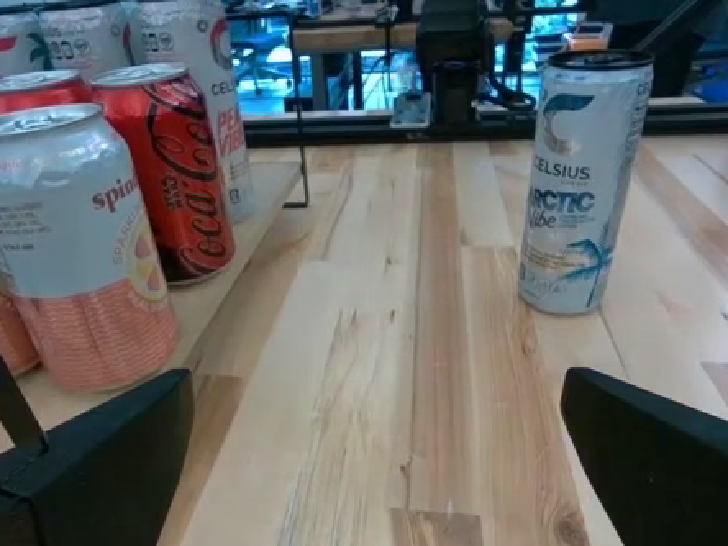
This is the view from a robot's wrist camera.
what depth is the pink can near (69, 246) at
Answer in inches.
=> Its depth is about 8.7 in.
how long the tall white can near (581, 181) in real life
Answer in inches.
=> I'd guess 6.5 in.
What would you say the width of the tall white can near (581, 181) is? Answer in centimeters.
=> I'd estimate 5.7 cm.
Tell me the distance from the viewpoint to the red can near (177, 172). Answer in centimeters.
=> 30.5 cm, roughly.
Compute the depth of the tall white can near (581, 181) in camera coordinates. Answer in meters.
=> Estimated at 0.314 m.
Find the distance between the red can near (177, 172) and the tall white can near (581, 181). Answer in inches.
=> 9.3 in or so.
